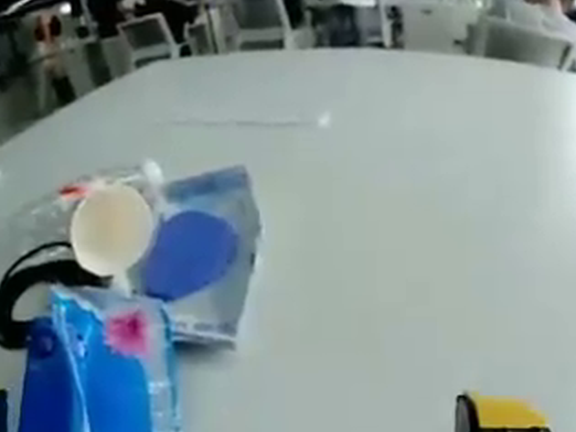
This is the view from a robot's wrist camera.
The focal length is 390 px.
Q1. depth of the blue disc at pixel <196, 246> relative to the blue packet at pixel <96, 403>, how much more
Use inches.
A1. 6.0 inches

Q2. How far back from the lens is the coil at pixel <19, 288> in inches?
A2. 11.9 inches

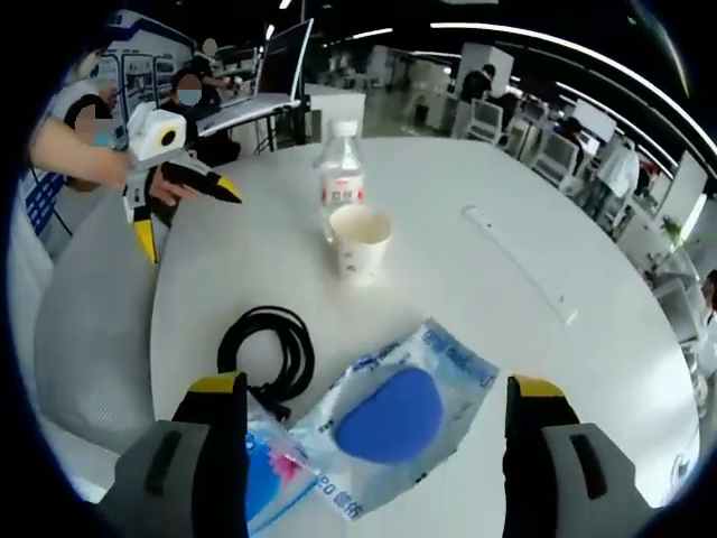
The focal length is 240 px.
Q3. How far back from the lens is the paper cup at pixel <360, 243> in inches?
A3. 9.3 inches

